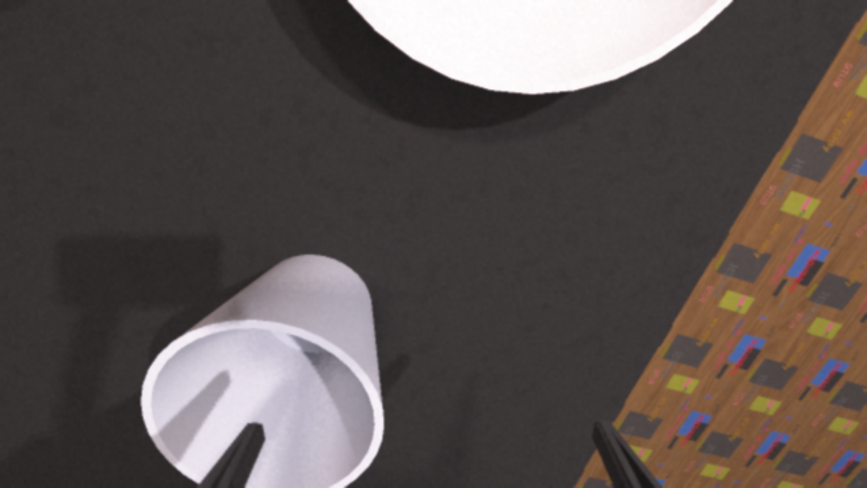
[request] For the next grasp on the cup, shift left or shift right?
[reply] left
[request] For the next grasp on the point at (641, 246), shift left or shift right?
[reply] right
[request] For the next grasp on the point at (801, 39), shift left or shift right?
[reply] right
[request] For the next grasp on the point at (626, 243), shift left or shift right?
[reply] right
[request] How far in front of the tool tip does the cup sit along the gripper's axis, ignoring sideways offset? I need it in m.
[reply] 0.078
